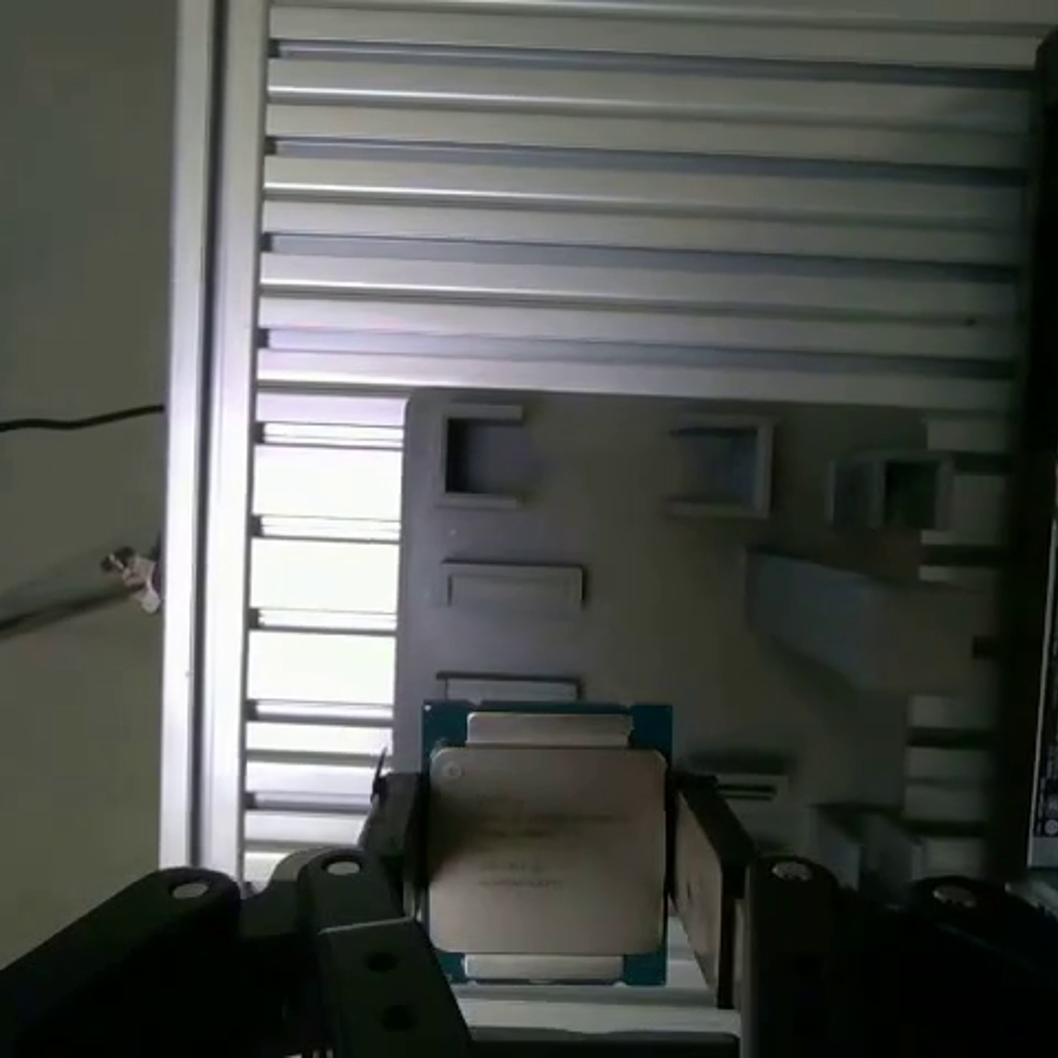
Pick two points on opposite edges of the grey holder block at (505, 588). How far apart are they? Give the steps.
True span: about 5.8 cm
Opposite edges: (440, 586), (583, 592)
Span in pixels = sqrt((583 - 440)^2 + (592 - 586)^2) = 143 px
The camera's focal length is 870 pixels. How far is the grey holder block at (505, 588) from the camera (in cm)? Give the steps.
Distance = focal length * true span / span in pixels = 870 * 5.8 / 143 = 35.3 cm
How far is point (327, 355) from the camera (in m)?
0.366
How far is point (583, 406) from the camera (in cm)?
36.2
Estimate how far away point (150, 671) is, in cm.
121.9
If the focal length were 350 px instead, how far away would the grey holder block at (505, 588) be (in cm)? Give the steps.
Distance = focal length * true span / span in pixels = 350 * 5.8 / 143 = 14.2 cm
